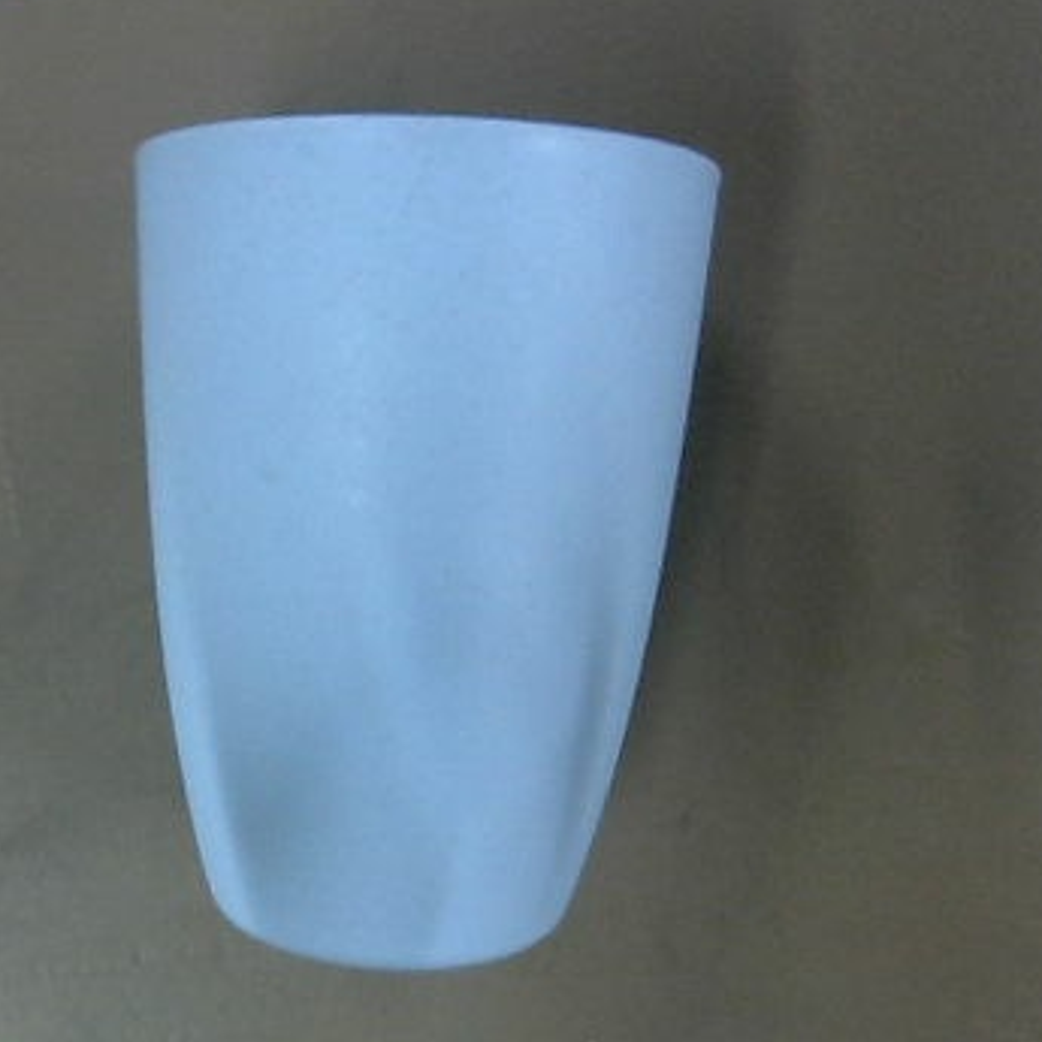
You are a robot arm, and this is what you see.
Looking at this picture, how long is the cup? 10.5 centimeters.
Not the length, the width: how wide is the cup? 6.7 centimeters.
